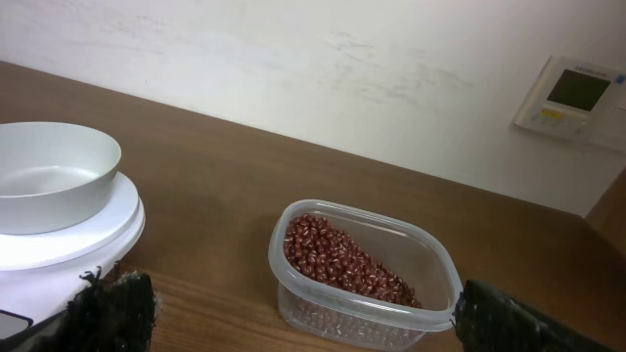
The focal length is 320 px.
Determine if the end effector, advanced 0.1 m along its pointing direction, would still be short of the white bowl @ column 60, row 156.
Yep.
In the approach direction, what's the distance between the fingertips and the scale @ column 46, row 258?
Approx. 4.5 in.
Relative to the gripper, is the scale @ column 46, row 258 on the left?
Yep.
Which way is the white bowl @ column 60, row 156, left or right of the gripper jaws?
Left.
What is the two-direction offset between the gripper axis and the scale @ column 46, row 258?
Left by 7.8 in, down by 3.3 in.
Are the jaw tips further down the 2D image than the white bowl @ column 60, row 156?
Yep.
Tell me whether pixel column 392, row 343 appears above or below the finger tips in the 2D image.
Below.
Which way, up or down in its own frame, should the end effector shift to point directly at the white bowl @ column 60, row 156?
Down.
